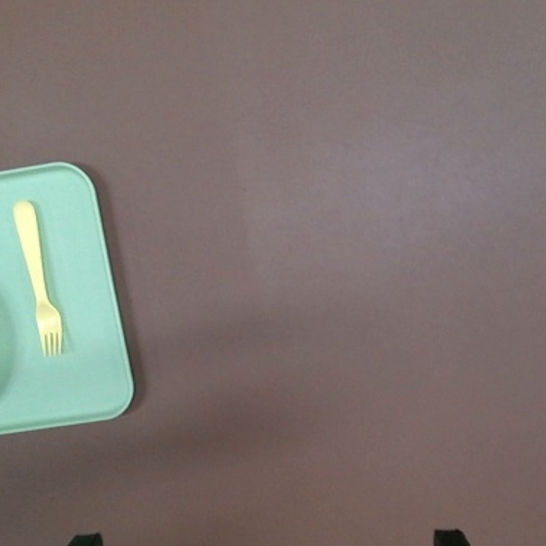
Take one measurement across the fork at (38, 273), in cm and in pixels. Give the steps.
Real size ≈ 15.9 cm
Endpoints: (23, 202), (56, 354)
Size in the image = √((56 − 23)² + (354 − 202)²) = 156 px
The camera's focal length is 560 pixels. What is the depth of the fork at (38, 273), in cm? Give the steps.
Distance = focal length × real size ÷ size in the image = 560 × 15.9 ÷ 156 = 57.1 cm
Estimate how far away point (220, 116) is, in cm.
54.5
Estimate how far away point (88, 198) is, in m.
0.56
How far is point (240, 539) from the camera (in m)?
0.61
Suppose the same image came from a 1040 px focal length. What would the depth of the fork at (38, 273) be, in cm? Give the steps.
Distance = focal length × real size ÷ size in the image = 1040 × 15.9 ÷ 156 = 106.0 cm
